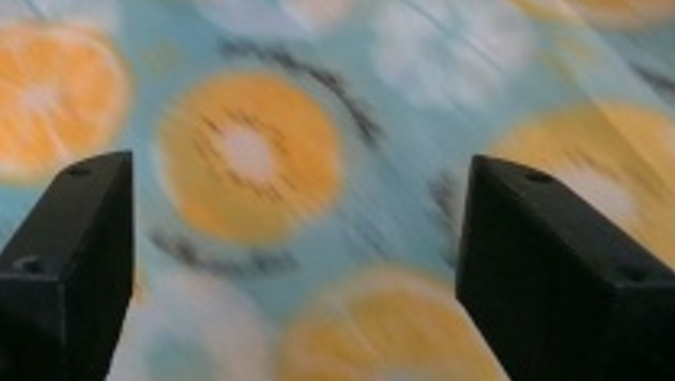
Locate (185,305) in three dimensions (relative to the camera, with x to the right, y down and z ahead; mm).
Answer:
(-35, 26, 158)

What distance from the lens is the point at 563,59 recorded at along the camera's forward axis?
0.197 meters

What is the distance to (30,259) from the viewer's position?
0.070m

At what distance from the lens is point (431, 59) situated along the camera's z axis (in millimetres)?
194

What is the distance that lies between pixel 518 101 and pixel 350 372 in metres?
0.084

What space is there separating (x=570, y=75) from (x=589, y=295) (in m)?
0.128

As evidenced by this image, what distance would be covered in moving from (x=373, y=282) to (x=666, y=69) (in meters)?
0.100

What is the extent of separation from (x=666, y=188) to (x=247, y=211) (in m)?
0.101

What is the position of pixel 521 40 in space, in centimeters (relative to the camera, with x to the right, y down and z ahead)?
(4.9, -4.1, 19.9)

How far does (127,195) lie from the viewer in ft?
0.338

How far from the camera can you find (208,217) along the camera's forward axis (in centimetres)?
16.8

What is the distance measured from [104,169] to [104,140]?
0.277ft

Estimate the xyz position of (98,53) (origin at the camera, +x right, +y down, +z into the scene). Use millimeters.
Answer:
(-66, -38, 184)

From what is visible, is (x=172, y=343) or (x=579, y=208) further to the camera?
(x=172, y=343)

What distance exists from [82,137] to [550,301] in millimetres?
128

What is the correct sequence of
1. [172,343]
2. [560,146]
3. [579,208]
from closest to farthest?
[579,208]
[172,343]
[560,146]

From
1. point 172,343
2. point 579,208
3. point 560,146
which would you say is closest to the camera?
point 579,208

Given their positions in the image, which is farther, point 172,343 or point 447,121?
point 447,121

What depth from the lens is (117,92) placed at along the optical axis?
180 mm

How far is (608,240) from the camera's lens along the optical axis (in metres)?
0.083

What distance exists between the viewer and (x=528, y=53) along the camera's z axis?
197mm

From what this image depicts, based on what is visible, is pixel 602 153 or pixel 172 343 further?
pixel 602 153

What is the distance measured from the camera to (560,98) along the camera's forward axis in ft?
0.629
